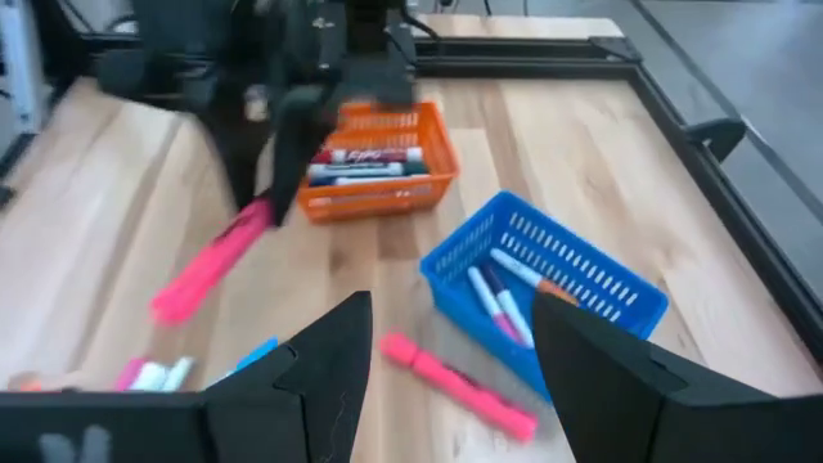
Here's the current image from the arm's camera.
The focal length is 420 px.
fingertip distance (the orange tray @ (x=369, y=129)): 34.8 centimeters
fingertip distance (the blue tray @ (x=509, y=226)): 26.8 centimeters
